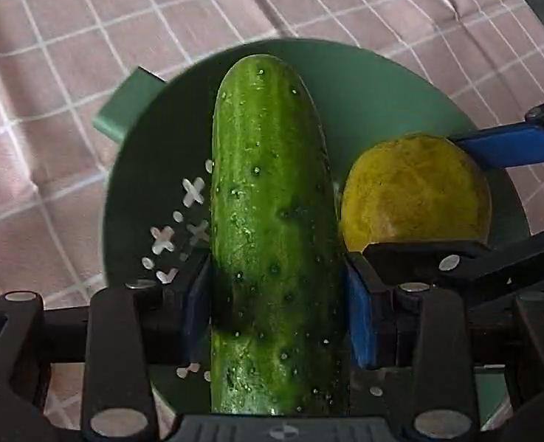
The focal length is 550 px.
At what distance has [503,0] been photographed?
439 mm

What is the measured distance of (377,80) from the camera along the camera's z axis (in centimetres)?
25.8

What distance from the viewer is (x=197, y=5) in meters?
0.33

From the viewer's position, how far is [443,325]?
0.292 feet

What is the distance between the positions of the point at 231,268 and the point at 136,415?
0.07 meters

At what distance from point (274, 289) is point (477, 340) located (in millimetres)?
50

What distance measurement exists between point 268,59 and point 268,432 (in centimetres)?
12.5

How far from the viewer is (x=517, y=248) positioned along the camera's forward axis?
140 mm

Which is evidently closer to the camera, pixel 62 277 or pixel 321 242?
pixel 321 242

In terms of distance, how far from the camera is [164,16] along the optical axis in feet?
1.04

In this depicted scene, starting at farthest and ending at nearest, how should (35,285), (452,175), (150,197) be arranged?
1. (35,285)
2. (150,197)
3. (452,175)

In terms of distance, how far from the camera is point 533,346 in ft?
0.27

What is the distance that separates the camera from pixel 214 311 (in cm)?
13.3

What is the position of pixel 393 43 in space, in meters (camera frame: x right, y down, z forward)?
(0.086, -0.123, 0.364)

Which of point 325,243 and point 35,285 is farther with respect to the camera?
point 35,285

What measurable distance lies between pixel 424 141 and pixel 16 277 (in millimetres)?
191

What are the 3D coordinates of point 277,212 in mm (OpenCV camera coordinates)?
(1, -2, 135)
